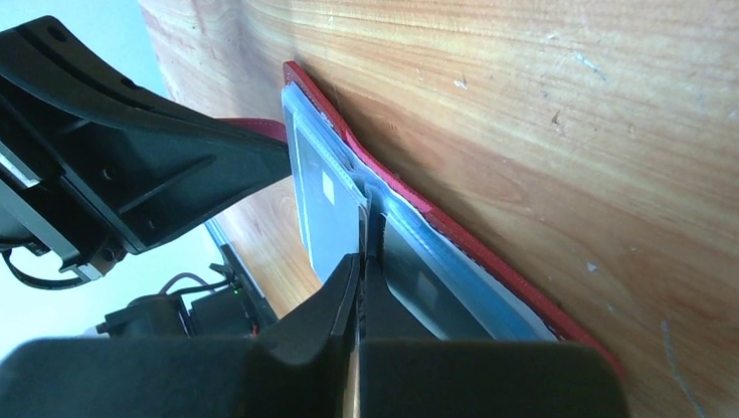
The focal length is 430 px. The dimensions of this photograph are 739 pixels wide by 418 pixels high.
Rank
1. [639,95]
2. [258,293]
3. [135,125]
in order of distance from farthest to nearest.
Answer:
1. [258,293]
2. [135,125]
3. [639,95]

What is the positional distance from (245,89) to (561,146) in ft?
0.714

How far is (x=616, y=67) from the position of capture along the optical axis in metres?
0.069

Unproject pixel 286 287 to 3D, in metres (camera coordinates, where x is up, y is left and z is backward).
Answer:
(-0.065, 0.068, -0.357)

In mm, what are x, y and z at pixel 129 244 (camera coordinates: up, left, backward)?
(-17, 111, -201)

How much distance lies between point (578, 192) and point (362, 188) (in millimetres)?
69

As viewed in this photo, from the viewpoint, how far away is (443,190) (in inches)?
4.80

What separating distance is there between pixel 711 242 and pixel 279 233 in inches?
10.78

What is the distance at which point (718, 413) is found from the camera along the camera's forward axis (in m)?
0.074

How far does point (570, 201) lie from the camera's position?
0.086 metres

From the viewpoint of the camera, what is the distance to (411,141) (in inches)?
5.03

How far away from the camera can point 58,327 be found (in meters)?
0.705

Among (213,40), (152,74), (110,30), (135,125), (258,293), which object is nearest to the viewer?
(135,125)

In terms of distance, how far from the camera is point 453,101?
0.106 m

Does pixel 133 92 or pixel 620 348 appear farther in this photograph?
pixel 133 92

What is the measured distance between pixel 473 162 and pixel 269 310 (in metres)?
0.396

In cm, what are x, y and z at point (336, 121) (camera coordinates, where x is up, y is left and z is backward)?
(3.0, 1.1, -14.9)

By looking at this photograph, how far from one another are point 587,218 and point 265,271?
357mm

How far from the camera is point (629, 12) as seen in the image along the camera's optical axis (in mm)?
65

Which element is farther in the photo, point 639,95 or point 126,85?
point 126,85

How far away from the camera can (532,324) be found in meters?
0.096

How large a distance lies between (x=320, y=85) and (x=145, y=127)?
0.249 feet

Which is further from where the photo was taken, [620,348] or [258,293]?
[258,293]
